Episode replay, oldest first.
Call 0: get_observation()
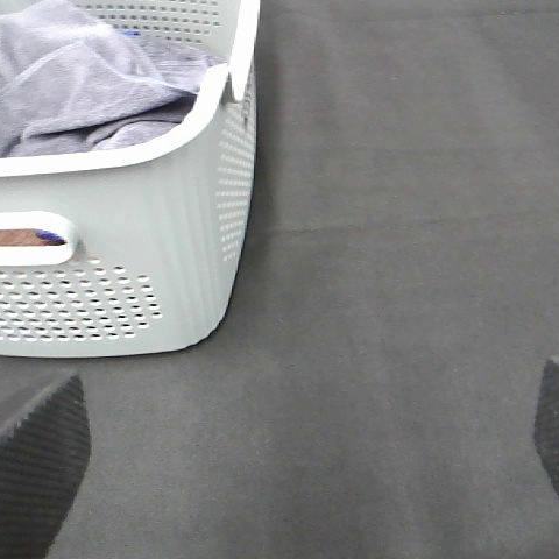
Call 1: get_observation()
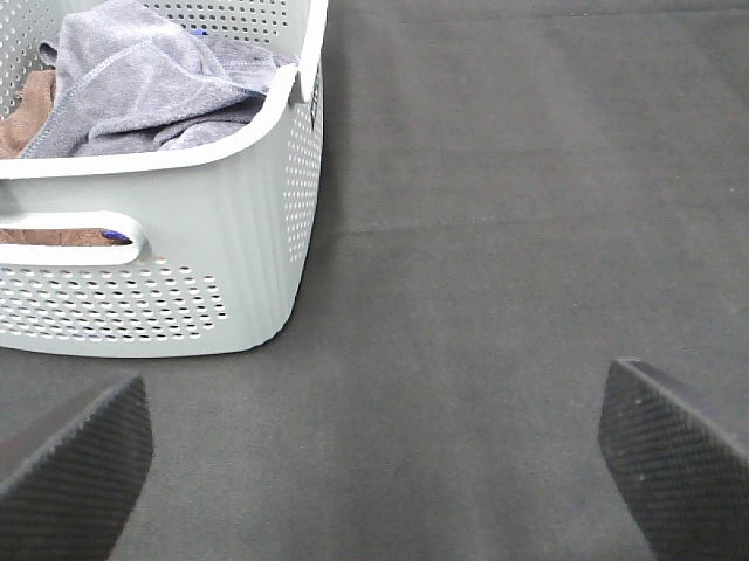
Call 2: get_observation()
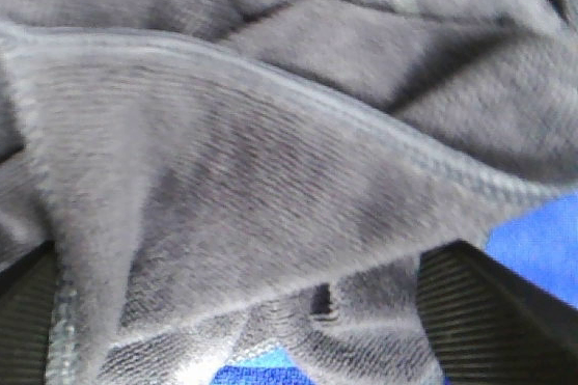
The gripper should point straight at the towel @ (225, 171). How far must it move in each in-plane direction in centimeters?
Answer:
left 0.4 / up 2.8
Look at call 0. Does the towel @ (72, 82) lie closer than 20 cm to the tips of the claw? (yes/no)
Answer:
no
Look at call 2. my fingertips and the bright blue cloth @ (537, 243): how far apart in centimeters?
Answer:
8.8
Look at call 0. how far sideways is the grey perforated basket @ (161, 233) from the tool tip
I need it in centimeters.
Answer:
left 7.3
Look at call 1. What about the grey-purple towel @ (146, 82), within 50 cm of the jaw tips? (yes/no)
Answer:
yes
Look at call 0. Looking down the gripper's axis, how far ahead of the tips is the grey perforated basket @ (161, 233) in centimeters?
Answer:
18.0
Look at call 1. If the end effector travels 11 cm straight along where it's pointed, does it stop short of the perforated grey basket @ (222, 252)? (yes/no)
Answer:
yes
